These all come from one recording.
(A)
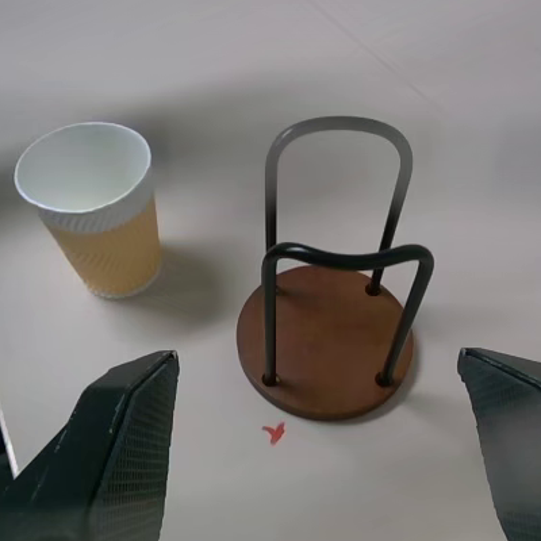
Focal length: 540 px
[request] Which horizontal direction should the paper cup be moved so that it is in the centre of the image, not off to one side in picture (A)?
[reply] right
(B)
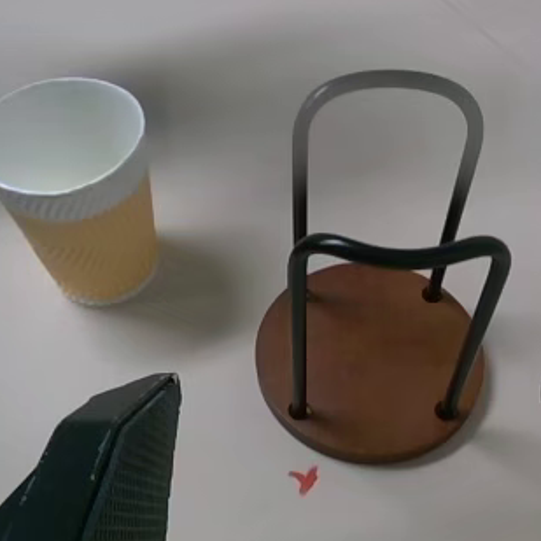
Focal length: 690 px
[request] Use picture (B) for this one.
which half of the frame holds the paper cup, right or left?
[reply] left
